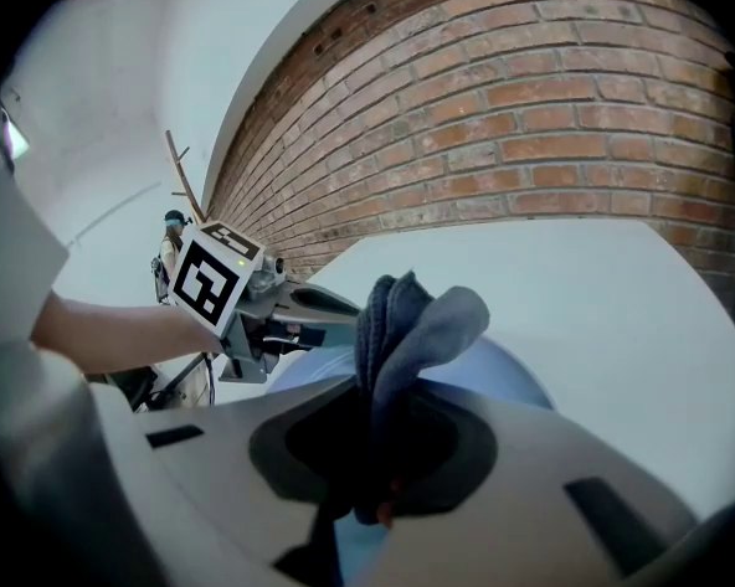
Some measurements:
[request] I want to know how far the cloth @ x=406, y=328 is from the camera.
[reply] 10.5cm.
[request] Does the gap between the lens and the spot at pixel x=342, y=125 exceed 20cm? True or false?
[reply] True.
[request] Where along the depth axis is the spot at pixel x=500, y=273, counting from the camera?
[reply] 25.1cm.
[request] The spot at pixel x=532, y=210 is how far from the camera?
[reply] 31.5cm.
